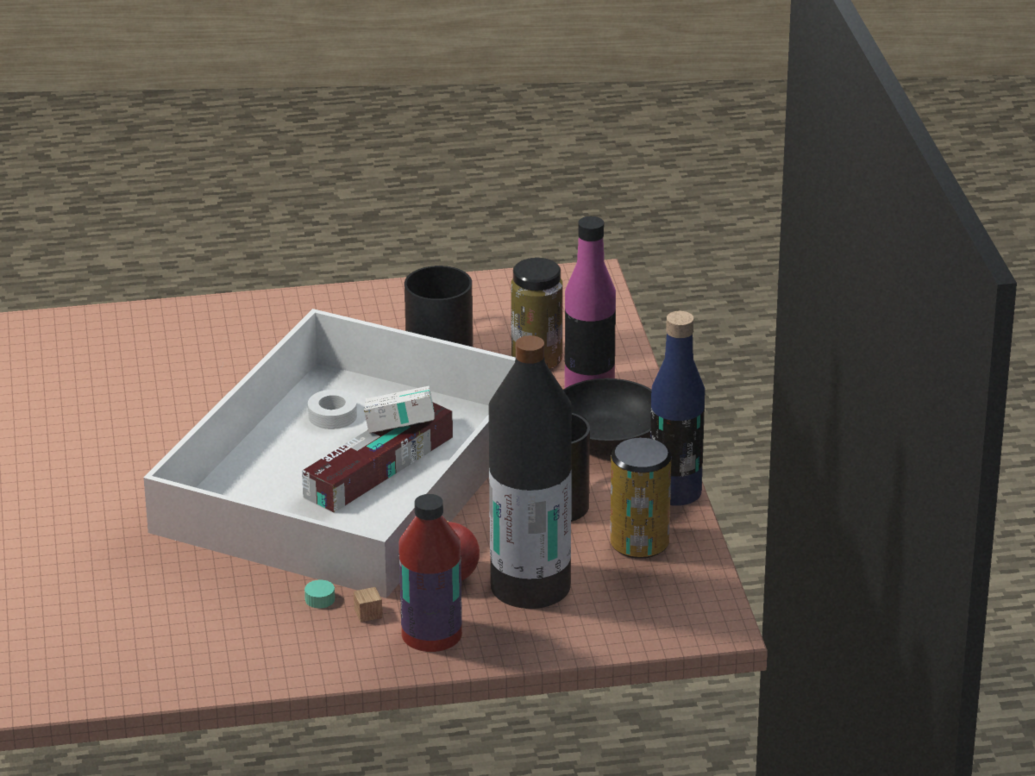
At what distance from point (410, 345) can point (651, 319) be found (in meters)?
2.037

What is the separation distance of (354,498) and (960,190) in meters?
0.782

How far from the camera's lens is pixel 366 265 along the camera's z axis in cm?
597.1

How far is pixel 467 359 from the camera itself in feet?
12.370

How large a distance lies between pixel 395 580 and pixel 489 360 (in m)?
0.381

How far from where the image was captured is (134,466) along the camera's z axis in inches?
145.34

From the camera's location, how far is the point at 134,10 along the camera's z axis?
6487 mm

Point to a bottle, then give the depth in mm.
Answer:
(680, 409), 3549 mm

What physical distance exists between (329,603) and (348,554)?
0.187 ft

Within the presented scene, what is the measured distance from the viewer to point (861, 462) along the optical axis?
3.807 meters

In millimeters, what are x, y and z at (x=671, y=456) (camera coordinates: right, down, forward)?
(169, 75, 3492)

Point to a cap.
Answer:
(319, 593)

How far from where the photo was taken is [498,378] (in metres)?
3.765

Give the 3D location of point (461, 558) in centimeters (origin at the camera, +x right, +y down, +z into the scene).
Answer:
(-6.0, 18.5, 345.6)

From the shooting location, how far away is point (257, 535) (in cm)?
350.7

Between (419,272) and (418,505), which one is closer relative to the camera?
(418,505)

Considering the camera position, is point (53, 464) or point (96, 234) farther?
point (96, 234)

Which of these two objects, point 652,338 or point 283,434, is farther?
point 652,338

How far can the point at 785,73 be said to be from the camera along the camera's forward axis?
6606 millimetres
